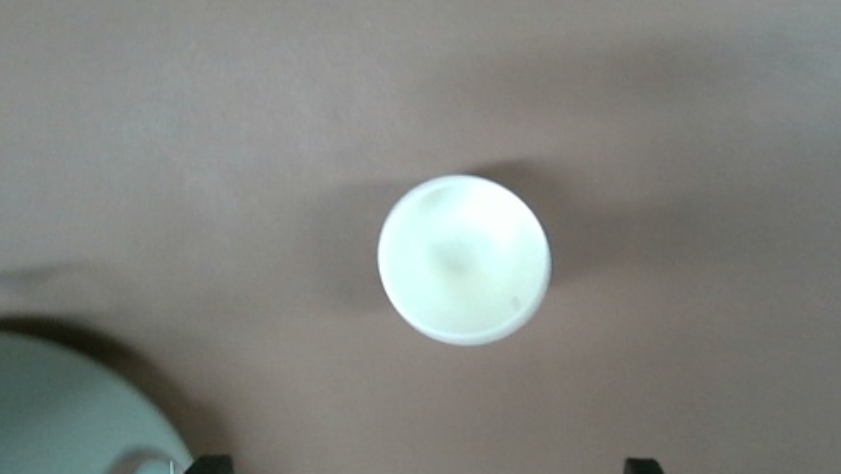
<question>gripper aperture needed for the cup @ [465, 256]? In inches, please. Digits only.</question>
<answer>3.1</answer>
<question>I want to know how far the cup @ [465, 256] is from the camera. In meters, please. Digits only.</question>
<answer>0.299</answer>
